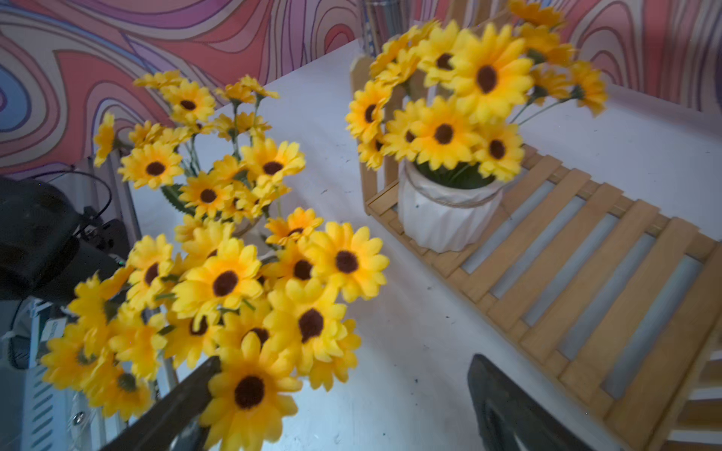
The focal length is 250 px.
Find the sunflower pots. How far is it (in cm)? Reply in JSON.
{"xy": [446, 218], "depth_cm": 21.3}
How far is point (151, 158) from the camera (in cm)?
17.7
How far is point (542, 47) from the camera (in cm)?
15.9
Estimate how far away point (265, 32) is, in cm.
53.2
